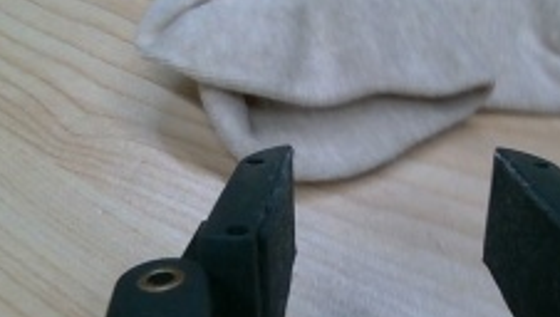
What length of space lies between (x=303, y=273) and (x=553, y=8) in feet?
0.457

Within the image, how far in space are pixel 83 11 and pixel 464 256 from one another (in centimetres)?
14.8

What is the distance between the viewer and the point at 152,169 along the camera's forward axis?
153mm

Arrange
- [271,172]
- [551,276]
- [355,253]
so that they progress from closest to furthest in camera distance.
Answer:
[551,276]
[271,172]
[355,253]

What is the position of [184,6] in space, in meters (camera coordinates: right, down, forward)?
(-0.026, -0.042, 0.155)

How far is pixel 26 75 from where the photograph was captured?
6.86 inches

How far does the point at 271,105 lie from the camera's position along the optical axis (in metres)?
0.160

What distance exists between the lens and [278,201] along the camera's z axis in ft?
0.297

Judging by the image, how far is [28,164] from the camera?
154mm

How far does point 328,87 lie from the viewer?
0.152m

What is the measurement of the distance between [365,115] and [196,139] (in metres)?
0.050

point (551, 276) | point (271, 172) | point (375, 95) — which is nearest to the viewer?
point (551, 276)

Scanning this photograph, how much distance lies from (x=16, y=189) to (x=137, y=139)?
1.29 inches

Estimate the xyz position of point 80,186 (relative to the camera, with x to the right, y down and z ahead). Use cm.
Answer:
(-5.2, 0.8, 15.0)

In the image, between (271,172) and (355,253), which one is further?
(355,253)

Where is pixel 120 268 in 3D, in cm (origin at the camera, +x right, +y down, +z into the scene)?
(-3.8, 2.7, 13.5)

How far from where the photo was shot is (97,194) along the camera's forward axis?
0.148 metres

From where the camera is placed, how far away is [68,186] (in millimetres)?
149

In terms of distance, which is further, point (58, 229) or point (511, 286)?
point (58, 229)

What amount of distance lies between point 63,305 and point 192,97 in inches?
2.75

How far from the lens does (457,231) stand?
142mm

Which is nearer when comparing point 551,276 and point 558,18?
point 551,276

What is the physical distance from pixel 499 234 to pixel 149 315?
0.207 feet
